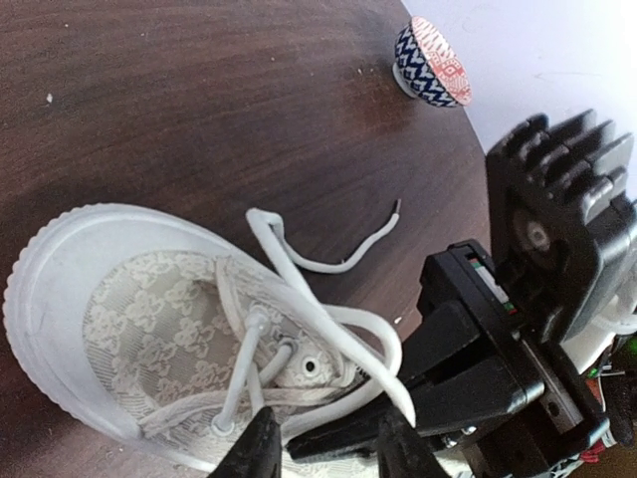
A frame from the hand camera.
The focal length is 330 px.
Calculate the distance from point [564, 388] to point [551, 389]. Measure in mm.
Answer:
5
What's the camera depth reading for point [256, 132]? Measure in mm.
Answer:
201
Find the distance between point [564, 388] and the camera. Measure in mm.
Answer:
90
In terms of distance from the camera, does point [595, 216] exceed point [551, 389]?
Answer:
No.
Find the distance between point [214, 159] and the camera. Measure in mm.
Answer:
179
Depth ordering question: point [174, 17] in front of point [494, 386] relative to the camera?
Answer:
No.
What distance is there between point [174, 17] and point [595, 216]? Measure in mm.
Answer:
246
